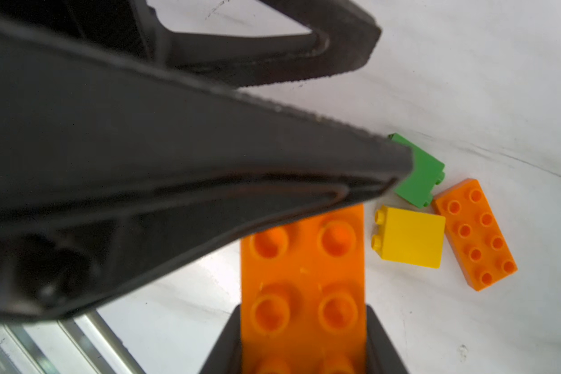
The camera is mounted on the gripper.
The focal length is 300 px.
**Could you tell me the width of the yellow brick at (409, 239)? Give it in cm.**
4.3 cm

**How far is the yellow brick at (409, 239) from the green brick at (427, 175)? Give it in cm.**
4.0 cm

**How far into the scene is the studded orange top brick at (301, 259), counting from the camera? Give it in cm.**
7.8 cm

